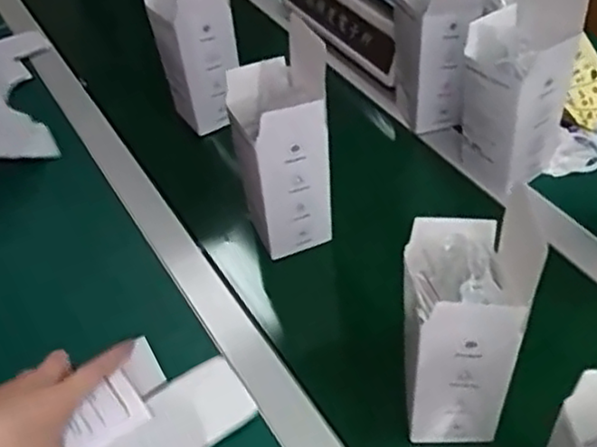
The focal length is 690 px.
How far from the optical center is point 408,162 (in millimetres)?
936

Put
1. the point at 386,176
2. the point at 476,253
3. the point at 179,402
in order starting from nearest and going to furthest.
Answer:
the point at 476,253 < the point at 179,402 < the point at 386,176

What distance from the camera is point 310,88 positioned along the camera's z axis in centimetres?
62.4

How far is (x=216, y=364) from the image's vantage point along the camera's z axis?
25.35 inches

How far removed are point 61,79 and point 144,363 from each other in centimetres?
66.0

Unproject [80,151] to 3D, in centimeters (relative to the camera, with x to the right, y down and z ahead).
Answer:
(-27.7, -9.3, 89.2)

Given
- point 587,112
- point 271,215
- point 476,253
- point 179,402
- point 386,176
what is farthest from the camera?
point 386,176

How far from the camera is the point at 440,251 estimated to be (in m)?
0.518

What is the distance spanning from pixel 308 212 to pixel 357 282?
28.5 centimetres

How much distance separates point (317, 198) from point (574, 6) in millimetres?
302

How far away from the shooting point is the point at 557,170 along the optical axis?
0.782 metres

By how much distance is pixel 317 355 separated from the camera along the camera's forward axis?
99.2cm

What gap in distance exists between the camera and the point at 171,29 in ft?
2.615

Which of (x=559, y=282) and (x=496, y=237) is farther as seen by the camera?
(x=559, y=282)

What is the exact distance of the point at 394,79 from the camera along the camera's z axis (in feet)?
2.861

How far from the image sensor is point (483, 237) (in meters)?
0.502

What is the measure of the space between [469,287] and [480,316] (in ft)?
0.145

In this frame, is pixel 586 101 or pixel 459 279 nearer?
pixel 459 279

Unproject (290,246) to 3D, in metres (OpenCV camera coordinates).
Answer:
(-0.007, 0.024, 0.735)

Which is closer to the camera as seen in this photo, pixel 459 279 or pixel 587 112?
pixel 459 279

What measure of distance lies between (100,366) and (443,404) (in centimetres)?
27.3

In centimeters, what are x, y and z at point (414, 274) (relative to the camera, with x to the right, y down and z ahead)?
(9.1, 3.9, 54.1)

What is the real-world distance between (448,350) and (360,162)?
46.1 cm
